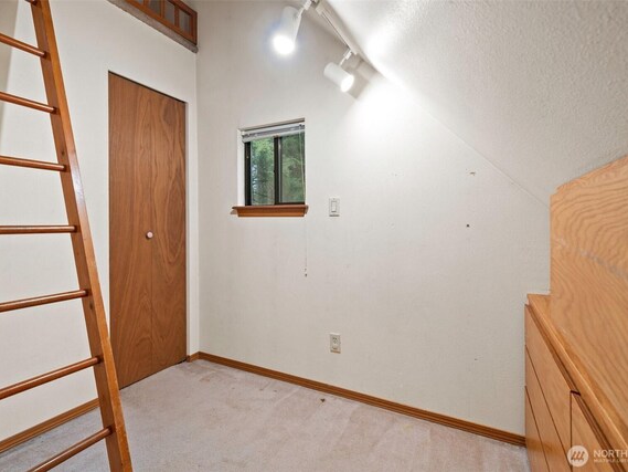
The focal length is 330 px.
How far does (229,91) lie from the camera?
7.95 ft

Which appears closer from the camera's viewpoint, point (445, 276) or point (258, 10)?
point (445, 276)

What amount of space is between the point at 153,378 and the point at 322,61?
235 centimetres

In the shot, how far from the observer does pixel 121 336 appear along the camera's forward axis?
2.10 metres

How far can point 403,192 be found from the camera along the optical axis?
1823mm

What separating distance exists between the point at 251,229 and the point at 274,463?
1.40m

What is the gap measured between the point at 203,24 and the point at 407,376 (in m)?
2.84

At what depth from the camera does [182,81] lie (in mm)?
2470

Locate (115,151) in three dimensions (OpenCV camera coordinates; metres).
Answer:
(-1.24, -0.52, 2.06)

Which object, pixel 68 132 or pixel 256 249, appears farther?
pixel 256 249

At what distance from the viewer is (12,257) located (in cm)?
159

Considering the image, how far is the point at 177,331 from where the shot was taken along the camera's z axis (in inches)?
97.8

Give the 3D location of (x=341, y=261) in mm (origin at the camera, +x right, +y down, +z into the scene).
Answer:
(169, 156, 2017)

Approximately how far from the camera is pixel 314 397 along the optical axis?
2011 millimetres

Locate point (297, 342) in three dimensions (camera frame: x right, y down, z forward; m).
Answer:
(-0.11, 0.70, 2.18)

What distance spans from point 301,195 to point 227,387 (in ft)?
4.43

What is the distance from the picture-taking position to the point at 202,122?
8.38 feet

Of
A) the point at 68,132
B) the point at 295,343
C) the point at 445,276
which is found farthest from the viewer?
the point at 295,343

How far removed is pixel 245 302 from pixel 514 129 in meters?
1.96

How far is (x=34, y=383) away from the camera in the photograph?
3.87ft

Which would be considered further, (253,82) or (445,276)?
(253,82)

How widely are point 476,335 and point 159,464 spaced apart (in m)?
1.60

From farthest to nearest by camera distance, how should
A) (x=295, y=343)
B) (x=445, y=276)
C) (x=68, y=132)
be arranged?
(x=295, y=343)
(x=445, y=276)
(x=68, y=132)
